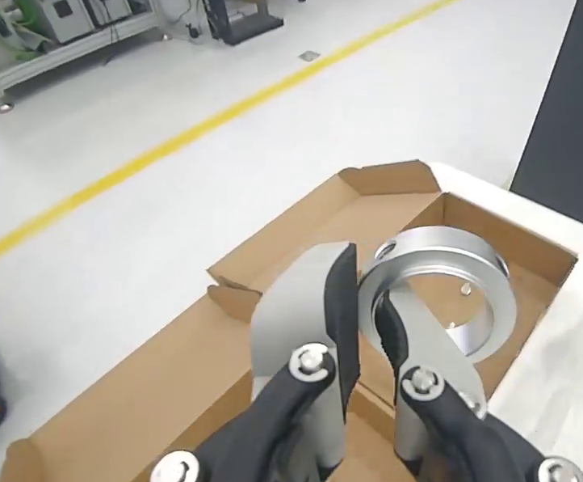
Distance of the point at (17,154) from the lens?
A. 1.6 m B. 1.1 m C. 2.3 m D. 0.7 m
C. 2.3 m
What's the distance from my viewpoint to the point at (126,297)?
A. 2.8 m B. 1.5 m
B. 1.5 m
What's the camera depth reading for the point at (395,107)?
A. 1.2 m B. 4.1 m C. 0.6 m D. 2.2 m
D. 2.2 m
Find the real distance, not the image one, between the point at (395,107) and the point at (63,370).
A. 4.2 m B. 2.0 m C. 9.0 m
B. 2.0 m
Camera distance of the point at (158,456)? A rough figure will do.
0.4 m
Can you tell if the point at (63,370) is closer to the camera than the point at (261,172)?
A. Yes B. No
A. Yes
